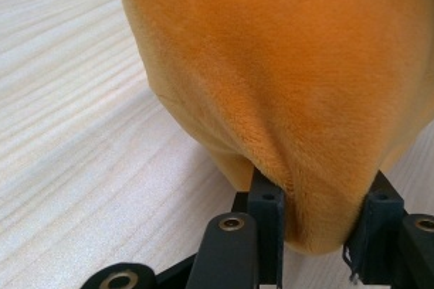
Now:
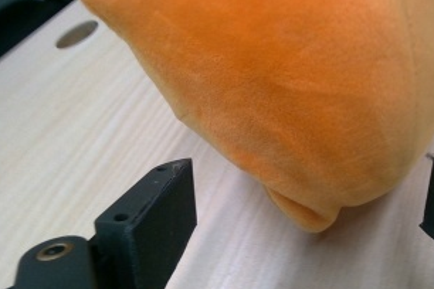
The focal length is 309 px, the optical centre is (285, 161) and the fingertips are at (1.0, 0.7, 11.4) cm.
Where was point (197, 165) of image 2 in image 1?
[133, 130]
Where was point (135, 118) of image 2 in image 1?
[71, 48]
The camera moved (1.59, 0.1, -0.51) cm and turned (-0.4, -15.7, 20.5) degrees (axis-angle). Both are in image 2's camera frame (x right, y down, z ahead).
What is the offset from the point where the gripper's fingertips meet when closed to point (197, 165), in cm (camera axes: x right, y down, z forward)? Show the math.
In image 1: (133, 130)
Lens distortion: small
Corrected for the turn = (133, 130) rotated by (0.4, 15.7, -20.5) degrees = (225, 167)
Shift in x = 225 - 197 = 28 px
Pixels from centre = 225 - 285 = -60 px
Depth = (focal length * move right - pixels from centre * move ahead) / shift = (309 * 1.59 - (-60) * (-0.51)) / 28 = (491.31 - 30.6) / 28 = 460.71 / 28 = 16.5 cm
Right of the camera = (x - centre x) * depth / focal length = (197 - 285) * 16.5 / 309 = -4.7 cm
Down from the camera = (y - centre y) * depth / focal length = (165 - 161) * 16.5 / 309 = 0.2 cm
From the fingertips = (right, down, depth) - fingertips = (-4.7, 0.2, 16.5) - (1.0, 0.7, 11.4) = (-5.7, -0.5, 5.1) cm
Between the fingers? no
